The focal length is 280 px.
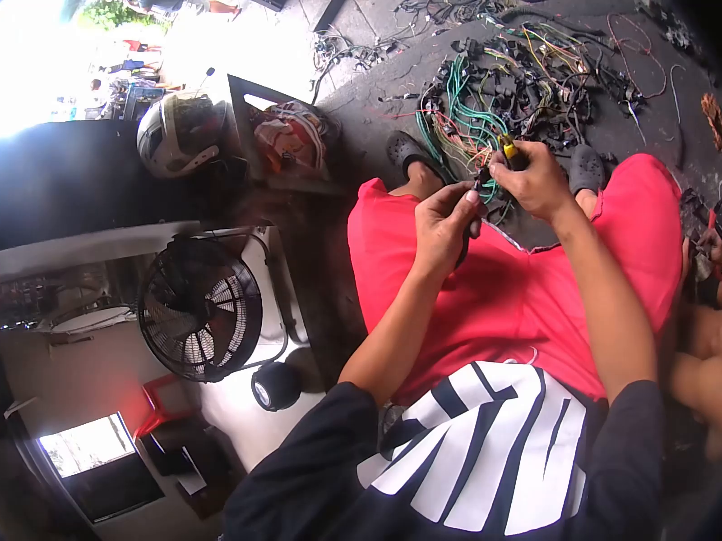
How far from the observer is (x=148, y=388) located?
2.008 meters

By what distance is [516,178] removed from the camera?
0.238 metres

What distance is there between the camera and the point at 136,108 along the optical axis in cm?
265.0

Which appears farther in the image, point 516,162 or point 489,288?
point 489,288

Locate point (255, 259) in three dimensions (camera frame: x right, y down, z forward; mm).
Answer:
(-475, -50, 1197)

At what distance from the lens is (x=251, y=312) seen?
1152mm

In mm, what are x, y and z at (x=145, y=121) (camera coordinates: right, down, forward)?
(-579, -418, 511)

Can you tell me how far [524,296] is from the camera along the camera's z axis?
32.0 cm

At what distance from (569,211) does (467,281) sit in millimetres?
189

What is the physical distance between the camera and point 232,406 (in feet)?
5.474

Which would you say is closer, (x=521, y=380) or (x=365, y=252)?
(x=521, y=380)

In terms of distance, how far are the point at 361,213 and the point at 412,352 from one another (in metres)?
0.238

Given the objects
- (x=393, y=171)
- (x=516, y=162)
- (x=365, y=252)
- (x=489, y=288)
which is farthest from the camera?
(x=393, y=171)

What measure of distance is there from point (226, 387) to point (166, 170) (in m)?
1.592

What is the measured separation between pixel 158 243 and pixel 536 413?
1234 mm

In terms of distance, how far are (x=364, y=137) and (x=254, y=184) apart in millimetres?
478

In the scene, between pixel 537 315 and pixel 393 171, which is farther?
pixel 393 171

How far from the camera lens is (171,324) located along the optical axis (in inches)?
31.93

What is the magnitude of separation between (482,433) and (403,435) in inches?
4.91

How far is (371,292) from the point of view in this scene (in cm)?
42.0

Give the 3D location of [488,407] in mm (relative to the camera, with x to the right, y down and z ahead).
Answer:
(142, 148, 257)

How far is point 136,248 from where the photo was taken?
865 millimetres

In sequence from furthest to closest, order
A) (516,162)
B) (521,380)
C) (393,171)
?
(393,171)
(521,380)
(516,162)
